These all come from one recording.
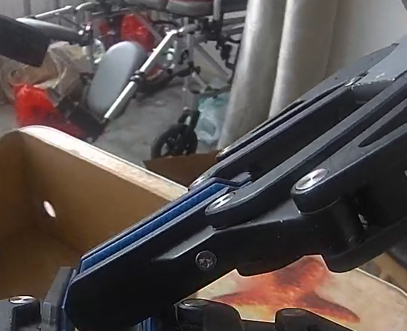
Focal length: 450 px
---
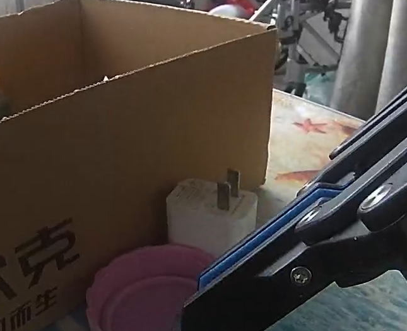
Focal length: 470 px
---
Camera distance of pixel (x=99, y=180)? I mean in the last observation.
I'd say 8.4 in.
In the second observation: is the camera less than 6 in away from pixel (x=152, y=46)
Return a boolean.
False
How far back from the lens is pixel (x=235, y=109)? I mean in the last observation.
It's 10.7 in away.
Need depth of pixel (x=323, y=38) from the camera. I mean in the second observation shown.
The depth is 55.8 in.
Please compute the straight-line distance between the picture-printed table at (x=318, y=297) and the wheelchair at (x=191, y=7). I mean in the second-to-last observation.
approx 41.6 in
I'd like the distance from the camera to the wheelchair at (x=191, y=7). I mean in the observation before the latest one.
The wheelchair at (x=191, y=7) sits about 50.7 in away.
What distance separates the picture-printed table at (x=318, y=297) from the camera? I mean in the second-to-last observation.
About 16.9 in.
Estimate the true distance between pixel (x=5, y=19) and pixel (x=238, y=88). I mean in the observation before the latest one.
27.6 in or so.
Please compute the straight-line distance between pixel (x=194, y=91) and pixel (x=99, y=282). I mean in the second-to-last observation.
Approximately 49.6 in.
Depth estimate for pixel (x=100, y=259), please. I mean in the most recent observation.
9.2 in or so.
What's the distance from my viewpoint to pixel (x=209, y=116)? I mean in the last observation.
It's roughly 10.2 in from the lens.
